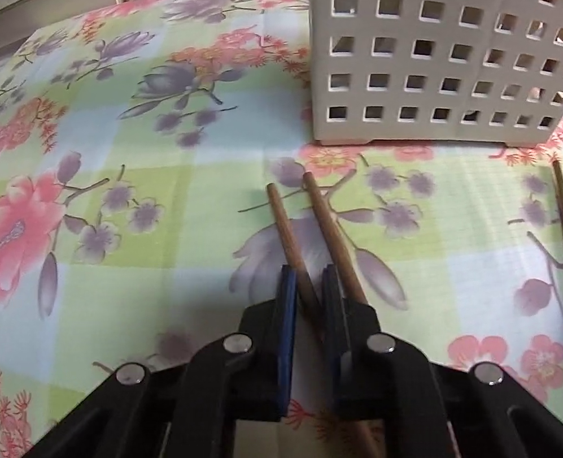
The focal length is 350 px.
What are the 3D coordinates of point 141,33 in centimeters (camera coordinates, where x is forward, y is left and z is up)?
(26.4, 13.3, 17.4)

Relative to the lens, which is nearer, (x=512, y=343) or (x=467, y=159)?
(x=512, y=343)

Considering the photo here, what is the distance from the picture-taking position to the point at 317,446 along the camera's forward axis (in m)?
0.104

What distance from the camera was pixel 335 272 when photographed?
120 mm

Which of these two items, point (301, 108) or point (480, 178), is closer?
point (480, 178)

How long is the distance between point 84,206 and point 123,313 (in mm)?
67

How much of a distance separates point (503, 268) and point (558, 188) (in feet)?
0.230

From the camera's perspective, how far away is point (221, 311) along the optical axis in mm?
132

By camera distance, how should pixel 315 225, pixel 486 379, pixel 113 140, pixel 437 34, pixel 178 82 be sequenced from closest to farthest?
pixel 486 379 < pixel 437 34 < pixel 315 225 < pixel 113 140 < pixel 178 82

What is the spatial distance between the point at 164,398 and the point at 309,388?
60 millimetres

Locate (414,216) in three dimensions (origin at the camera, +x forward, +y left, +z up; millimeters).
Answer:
(148, -59, 5)

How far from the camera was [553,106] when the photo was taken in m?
0.133

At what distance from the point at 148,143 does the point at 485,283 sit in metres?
0.186

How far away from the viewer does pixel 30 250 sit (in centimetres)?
15.2

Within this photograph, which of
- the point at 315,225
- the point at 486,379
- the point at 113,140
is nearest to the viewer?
the point at 486,379

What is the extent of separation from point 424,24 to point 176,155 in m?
0.137

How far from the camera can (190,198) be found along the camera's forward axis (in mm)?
162

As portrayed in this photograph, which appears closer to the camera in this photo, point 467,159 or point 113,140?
point 467,159

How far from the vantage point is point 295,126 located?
7.18 inches

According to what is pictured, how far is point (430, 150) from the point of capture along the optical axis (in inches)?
6.61

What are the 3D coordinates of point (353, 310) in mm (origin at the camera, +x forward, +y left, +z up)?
(98, -20, -24)

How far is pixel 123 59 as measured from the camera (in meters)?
0.241

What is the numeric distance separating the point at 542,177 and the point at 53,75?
38.3 centimetres
